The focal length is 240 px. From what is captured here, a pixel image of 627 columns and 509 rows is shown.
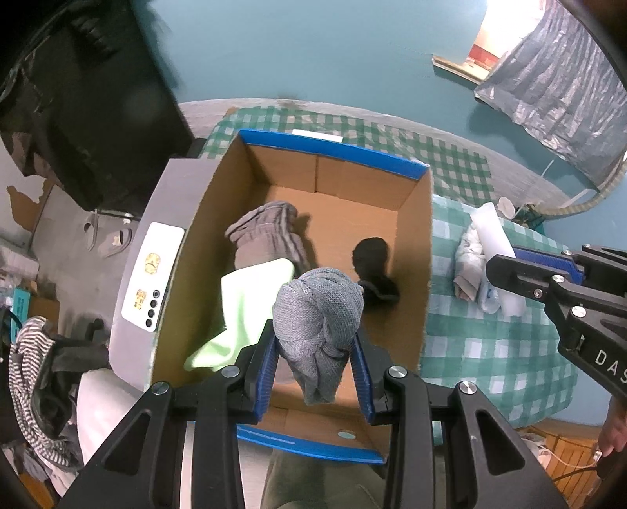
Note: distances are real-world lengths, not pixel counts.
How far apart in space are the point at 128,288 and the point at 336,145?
1.167 ft

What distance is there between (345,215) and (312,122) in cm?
66.3

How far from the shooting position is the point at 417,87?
0.610 metres

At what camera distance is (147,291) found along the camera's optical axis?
0.956 feet

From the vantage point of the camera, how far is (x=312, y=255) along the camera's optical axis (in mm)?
316

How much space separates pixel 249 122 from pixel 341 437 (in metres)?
0.999

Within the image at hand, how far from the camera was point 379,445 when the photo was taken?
174 mm

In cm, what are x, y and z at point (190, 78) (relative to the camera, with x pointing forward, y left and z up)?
(66.7, 49.7, 76.0)

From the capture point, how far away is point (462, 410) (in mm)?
54

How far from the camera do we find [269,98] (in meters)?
0.792

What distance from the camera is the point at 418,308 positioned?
20.6 centimetres

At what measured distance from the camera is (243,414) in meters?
0.064

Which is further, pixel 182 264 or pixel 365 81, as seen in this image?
pixel 365 81

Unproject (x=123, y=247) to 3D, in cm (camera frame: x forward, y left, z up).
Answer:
(103.9, 105.4, 9.0)

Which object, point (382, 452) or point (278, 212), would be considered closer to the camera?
point (382, 452)

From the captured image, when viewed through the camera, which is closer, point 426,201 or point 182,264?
point 182,264

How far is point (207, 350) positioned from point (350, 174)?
0.266 m

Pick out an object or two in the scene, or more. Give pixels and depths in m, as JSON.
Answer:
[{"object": "box", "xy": [333, 151], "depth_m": 0.248}]
